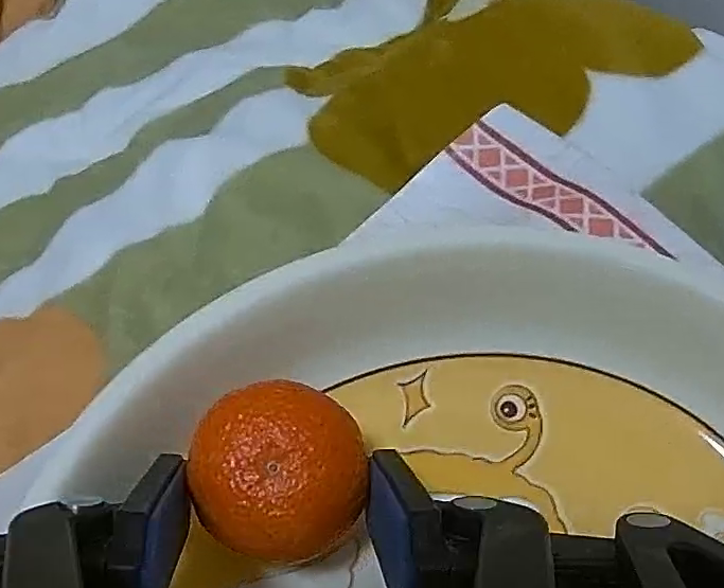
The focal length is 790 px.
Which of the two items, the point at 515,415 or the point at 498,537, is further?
the point at 515,415

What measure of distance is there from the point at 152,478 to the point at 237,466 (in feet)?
0.054

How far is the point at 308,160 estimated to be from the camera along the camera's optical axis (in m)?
0.408

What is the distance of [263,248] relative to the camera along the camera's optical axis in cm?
38.3

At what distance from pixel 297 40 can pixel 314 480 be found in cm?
47.3

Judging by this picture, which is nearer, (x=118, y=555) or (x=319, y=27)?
(x=118, y=555)

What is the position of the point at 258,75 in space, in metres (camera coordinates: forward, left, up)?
(0.516, 0.068, 0.147)

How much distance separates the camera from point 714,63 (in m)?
0.398

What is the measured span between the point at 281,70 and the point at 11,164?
0.202 m

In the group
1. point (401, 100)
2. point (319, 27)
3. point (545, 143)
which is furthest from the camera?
point (319, 27)

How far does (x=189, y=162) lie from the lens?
43.2 cm

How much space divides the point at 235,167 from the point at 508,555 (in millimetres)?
350

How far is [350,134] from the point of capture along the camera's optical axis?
0.413 metres

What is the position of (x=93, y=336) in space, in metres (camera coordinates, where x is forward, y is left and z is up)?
(0.370, 0.130, -0.021)

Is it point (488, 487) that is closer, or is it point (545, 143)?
point (488, 487)

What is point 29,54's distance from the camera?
58.0 cm

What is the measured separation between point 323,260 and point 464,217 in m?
0.079

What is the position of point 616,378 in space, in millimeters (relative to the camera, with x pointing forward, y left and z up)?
(186, -62, -20)

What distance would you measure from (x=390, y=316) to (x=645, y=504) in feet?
0.245

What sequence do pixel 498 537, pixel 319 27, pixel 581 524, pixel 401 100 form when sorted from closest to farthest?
pixel 498 537
pixel 581 524
pixel 401 100
pixel 319 27

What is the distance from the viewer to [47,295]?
0.403 m

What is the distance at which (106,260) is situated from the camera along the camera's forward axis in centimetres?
40.3

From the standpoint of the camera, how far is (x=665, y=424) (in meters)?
0.180
